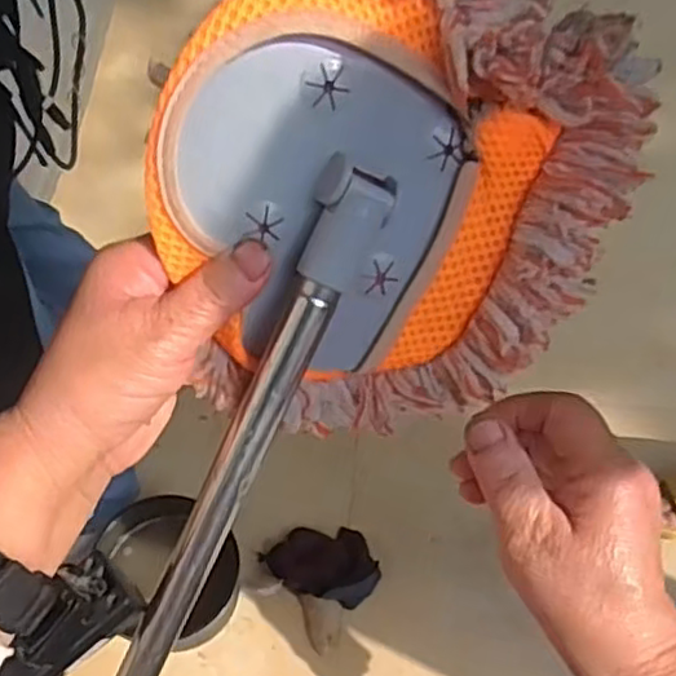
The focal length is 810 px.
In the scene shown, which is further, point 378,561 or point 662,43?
point 662,43

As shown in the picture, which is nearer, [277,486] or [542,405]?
[542,405]

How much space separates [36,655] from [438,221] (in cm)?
23.0

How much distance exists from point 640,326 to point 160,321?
4.224 ft

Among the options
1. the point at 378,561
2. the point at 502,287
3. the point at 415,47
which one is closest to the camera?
the point at 415,47

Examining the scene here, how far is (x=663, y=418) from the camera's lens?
47.95 inches

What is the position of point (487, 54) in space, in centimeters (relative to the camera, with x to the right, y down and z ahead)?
(4.7, -9.0, 29.0)

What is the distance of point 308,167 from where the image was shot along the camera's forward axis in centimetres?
30.3

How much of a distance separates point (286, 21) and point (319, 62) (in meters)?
0.017

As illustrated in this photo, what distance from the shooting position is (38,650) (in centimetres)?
29.5

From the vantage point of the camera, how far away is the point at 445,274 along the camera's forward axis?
33.4 cm

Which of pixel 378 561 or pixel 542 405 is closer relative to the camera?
pixel 542 405

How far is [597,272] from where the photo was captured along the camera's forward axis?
5.134 feet

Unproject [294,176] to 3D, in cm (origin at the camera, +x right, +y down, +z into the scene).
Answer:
(-1.7, -5.6, 30.3)

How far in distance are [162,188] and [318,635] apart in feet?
3.131

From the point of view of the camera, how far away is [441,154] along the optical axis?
1.043 ft

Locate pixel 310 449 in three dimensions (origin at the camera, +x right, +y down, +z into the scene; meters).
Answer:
(-0.043, 0.169, 1.203)

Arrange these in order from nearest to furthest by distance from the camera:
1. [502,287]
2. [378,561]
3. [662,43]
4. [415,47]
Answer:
1. [415,47]
2. [502,287]
3. [378,561]
4. [662,43]

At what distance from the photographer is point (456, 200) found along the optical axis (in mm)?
324

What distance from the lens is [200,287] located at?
0.964ft

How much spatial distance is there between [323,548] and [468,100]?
3.094ft

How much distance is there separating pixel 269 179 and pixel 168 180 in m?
0.036

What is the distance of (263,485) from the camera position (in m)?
1.193
